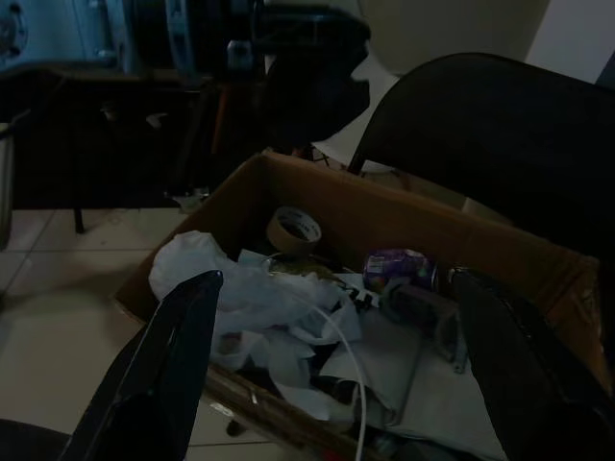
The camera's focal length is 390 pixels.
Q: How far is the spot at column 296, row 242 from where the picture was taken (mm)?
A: ~532 mm
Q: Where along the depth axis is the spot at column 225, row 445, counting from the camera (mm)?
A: ~779 mm
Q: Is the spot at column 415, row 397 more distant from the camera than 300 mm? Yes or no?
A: Yes
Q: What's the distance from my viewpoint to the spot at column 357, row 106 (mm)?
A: ~247 mm
